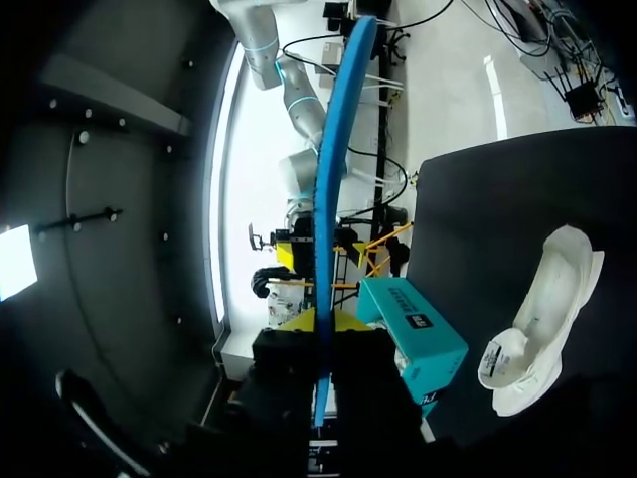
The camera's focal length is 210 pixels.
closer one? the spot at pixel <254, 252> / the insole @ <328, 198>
insole @ <328, 198>
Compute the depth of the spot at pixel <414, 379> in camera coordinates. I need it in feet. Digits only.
1.0
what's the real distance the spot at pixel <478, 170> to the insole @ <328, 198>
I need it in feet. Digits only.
1.4
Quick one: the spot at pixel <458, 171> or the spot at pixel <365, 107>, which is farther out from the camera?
spot at pixel <365, 107>
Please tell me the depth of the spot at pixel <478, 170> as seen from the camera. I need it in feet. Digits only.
1.1
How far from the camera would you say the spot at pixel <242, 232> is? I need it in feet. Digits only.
10.4
